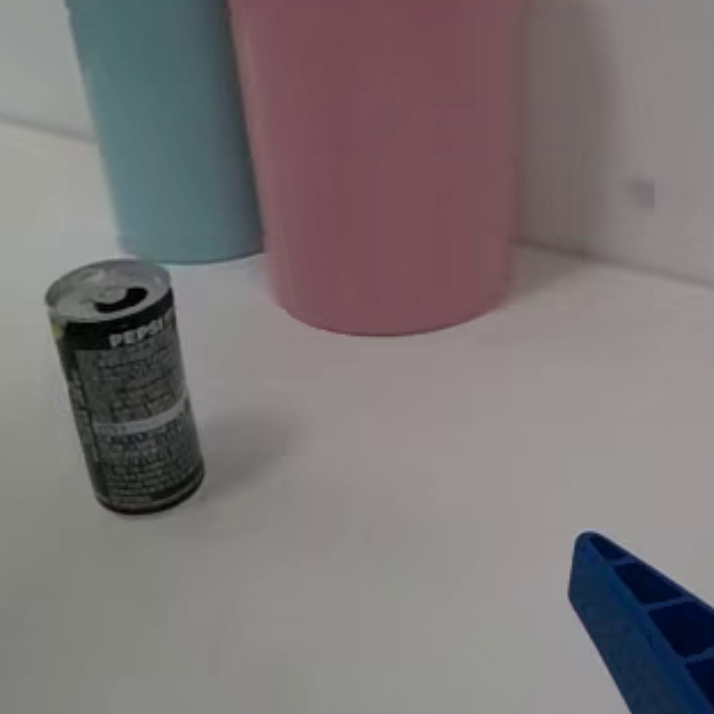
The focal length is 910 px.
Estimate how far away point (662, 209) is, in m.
0.512
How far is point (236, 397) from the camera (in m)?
0.474
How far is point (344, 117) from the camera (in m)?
0.455
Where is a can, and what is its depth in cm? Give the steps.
Position in the image: (127, 390)
Edge pixels: (101, 261), (152, 514)
Apparent size = √((152 - 101)² + (514 - 261)²) = 258 px
Actual size ≈ 11.3 cm
Distance = focal length × actual size / apparent size = 910 × 11.3 / 258 = 39.9 cm
